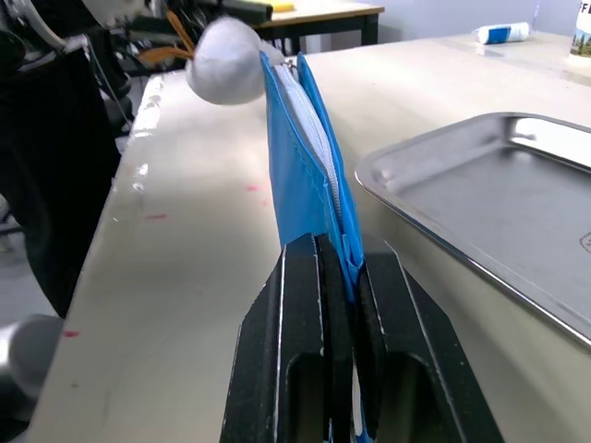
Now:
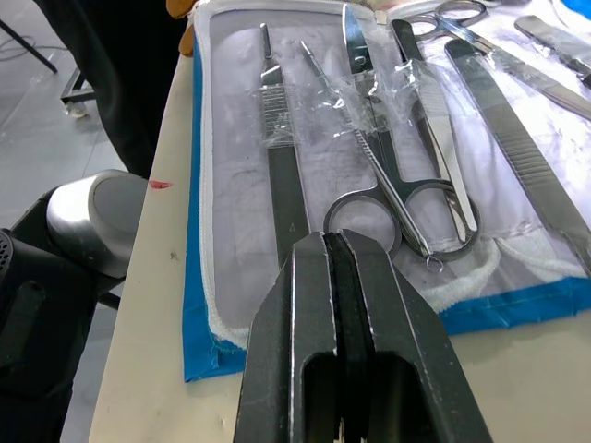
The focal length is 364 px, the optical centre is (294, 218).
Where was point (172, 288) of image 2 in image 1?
[70, 411]
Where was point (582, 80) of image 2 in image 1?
hidden
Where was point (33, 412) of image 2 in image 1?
out of view
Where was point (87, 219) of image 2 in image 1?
[3, 365]
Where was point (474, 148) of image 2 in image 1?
hidden
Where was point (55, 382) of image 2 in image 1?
out of view
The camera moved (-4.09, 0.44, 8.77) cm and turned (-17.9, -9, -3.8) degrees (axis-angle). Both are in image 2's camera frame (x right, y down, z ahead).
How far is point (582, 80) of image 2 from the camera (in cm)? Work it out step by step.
Same point in image 1: hidden, so can't triangulate
Estimated depth ≈ 13.4 cm
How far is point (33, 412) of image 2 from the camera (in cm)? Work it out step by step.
Same point in image 1: out of view, so can't triangulate
Estimated depth ≈ 20.3 cm
